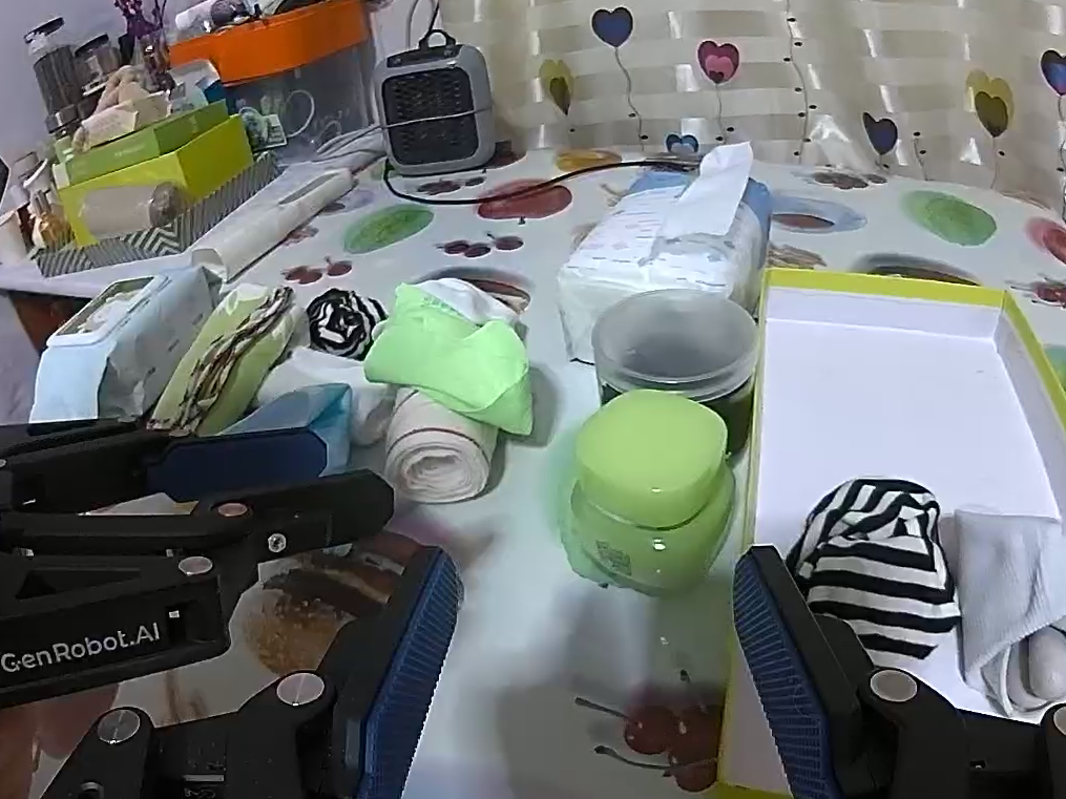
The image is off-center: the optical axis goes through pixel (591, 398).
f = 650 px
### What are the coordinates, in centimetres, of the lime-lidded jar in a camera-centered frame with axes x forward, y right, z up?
(20.2, 1.9, -3.0)

